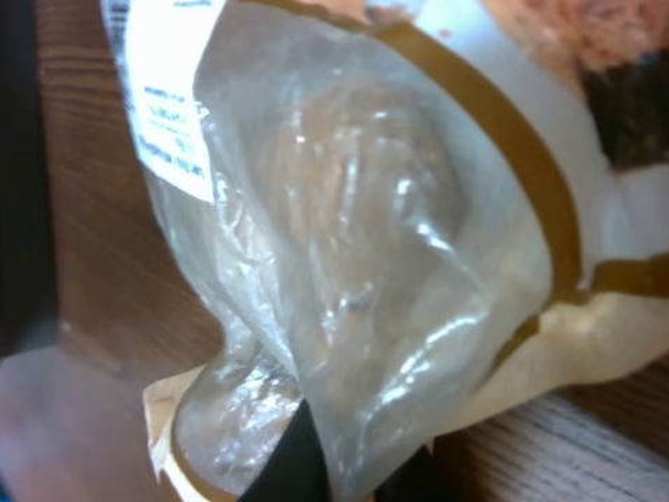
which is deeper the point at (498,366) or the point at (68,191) point at (68,191)
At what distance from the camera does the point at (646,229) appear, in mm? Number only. 82
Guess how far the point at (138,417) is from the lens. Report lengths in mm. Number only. 250
